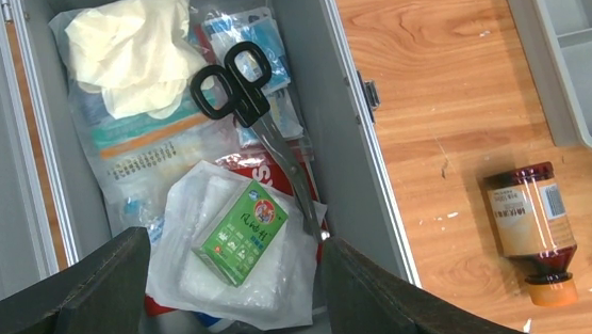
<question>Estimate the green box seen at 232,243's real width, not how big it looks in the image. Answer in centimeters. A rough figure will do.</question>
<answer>roughly 4 centimeters</answer>
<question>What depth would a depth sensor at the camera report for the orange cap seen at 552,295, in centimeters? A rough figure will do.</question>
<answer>The camera is 32 centimeters from the orange cap seen at 552,295.</answer>
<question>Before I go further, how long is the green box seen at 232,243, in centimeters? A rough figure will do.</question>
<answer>Roughly 6 centimeters.</answer>
